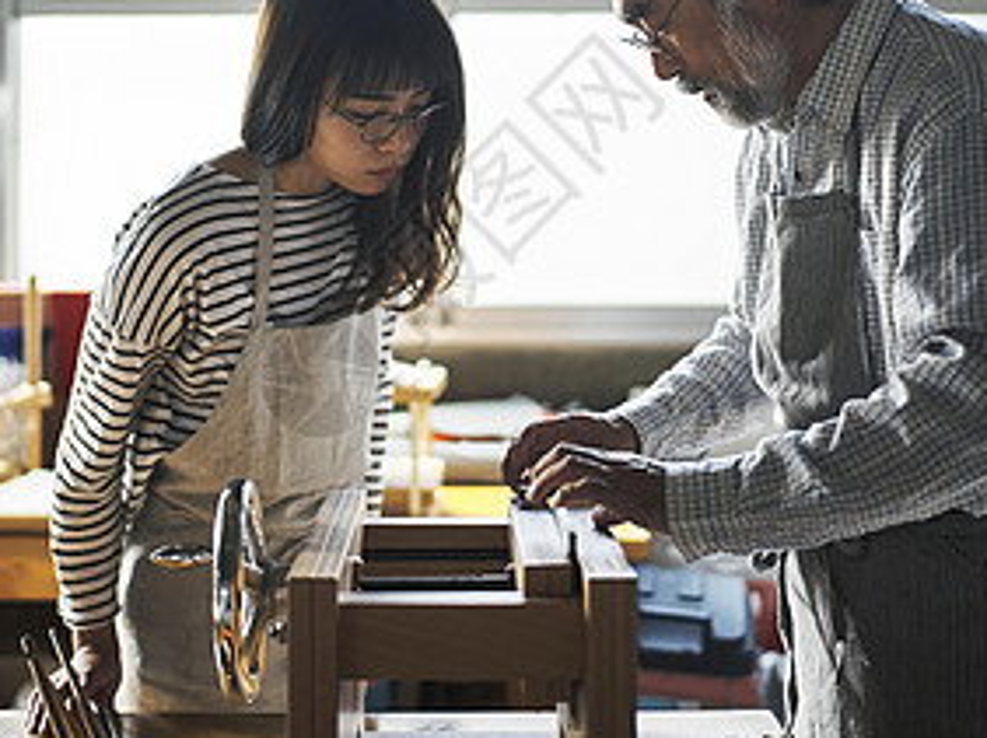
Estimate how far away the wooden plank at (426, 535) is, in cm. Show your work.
Edge pixels: (361, 536), (509, 538)
Physical size across the line of sight ≈ 13.3 cm
Size in pixels = √((509 − 361)² + (538 − 536)²) = 148 px
Focal length ≈ 1460 px
Depth = focal length × physical size ÷ size in pixels = 1460 × 13.3 ÷ 148 = 131.2 cm
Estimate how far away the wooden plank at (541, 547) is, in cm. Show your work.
Edge pixels: (541, 509), (541, 598)
Physical size across the line of sight ≈ 6.5 cm
Size in pixels = 598 − 509 = 89 px
Depth = focal length × physical size ÷ size in pixels = 1460 × 6.5 ÷ 89 = 106.6 cm
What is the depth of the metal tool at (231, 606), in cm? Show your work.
Edge pixels: (168, 545), (254, 704)
Physical size across the line of sight ≈ 12.7 cm
Size in pixels = √((254 − 168)² + (704 − 545)²) = 181 px
Depth = focal length × physical size ÷ size in pixels = 1460 × 12.7 ÷ 181 = 102.4 cm
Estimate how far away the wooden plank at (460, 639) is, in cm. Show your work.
Edge pixels: (337, 633), (584, 641)
Physical size across the line of sight ≈ 17.1 cm
Size in pixels = √((584 − 337)² + (641 − 633)²) = 247 px
Depth = focal length × physical size ÷ size in pixels = 1460 × 17.1 ÷ 247 = 101.1 cm
